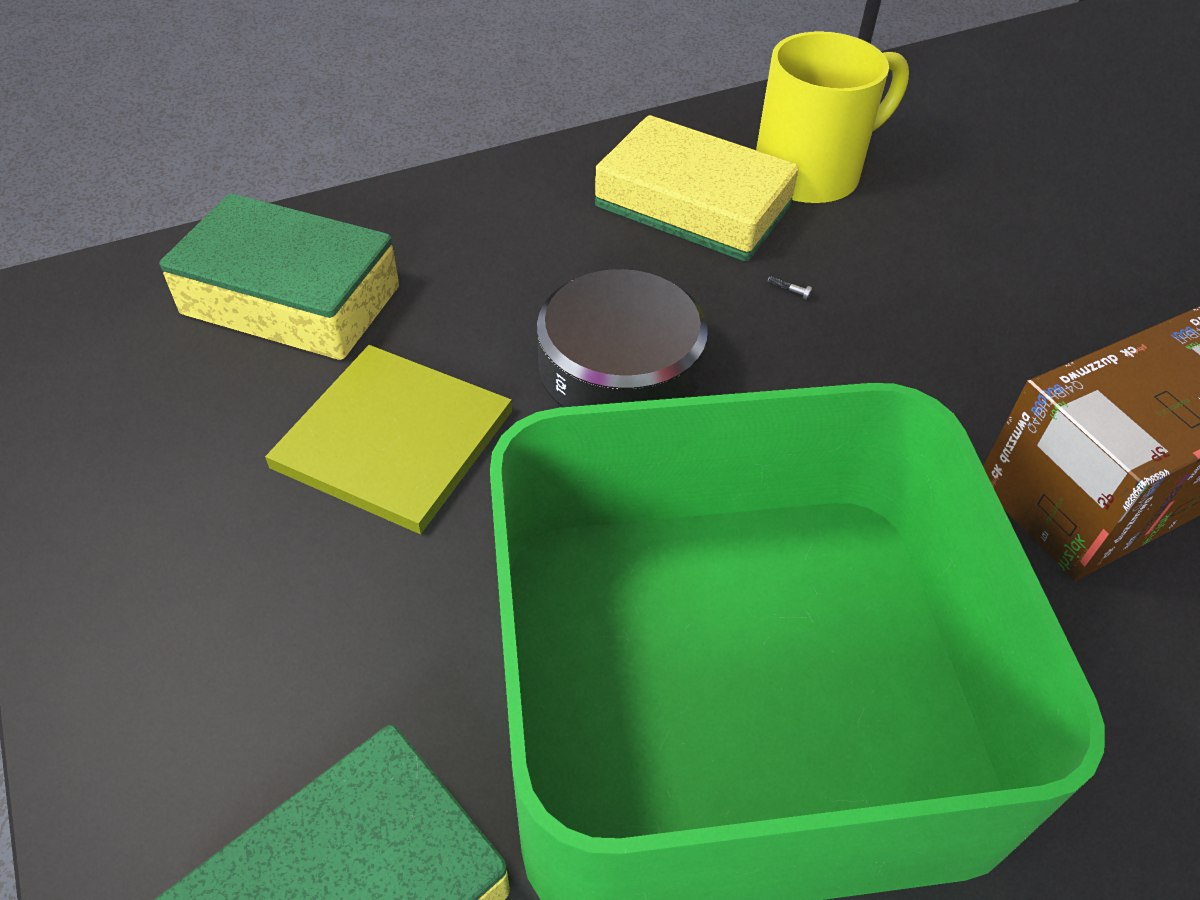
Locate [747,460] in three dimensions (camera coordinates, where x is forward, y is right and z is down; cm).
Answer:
(42.2, 6.3, 0.5)

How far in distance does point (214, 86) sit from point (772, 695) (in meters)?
1.90

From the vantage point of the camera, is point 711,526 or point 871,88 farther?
point 871,88

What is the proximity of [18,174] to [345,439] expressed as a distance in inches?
63.13

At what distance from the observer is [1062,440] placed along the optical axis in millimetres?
411

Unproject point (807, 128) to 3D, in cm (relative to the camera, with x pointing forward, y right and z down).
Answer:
(57.3, 12.1, -18.8)

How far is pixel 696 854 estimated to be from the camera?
0.945 feet

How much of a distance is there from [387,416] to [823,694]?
23.9cm

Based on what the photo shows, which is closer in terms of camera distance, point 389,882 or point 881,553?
point 389,882

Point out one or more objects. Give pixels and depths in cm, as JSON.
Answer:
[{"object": "bolt", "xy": [792, 287], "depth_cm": 55.0}, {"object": "can", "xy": [620, 340], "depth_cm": 47.6}]

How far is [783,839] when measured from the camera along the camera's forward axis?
0.29 metres

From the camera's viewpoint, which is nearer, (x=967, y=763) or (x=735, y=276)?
(x=967, y=763)

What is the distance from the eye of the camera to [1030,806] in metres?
0.29

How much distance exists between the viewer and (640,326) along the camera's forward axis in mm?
483

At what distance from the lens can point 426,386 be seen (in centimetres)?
49.0

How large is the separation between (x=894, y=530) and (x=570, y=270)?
236 millimetres

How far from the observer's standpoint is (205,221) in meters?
0.53

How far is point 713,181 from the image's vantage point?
1.878 ft
